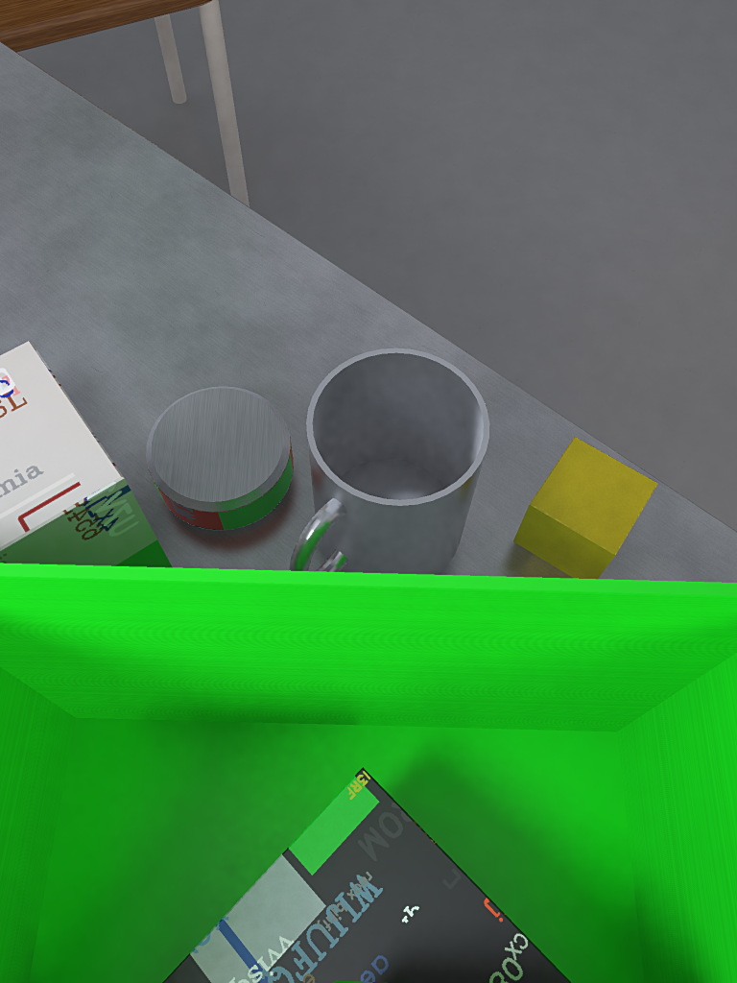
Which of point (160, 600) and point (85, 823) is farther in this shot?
point (85, 823)

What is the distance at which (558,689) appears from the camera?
1.193ft

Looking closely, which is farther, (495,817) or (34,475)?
(495,817)

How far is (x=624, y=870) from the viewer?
41.5 centimetres

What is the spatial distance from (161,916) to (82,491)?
0.23m

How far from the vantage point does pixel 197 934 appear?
0.40m

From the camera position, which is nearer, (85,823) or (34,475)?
(34,475)

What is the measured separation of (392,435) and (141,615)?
240mm

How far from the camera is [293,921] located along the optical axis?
0.35m

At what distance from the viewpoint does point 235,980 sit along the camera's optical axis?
1.137ft

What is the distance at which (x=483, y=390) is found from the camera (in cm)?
54.7

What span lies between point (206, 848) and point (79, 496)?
0.22 metres

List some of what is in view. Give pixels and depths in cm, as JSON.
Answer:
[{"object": "mug", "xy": [392, 453], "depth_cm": 51.1}]

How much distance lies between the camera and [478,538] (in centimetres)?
49.9

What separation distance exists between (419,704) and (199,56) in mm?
1684

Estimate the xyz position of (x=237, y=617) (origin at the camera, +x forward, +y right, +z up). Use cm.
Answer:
(28.2, -4.5, -4.3)

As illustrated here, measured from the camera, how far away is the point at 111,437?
0.53m

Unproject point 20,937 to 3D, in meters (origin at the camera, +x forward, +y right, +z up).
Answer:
(0.379, -0.160, -0.204)
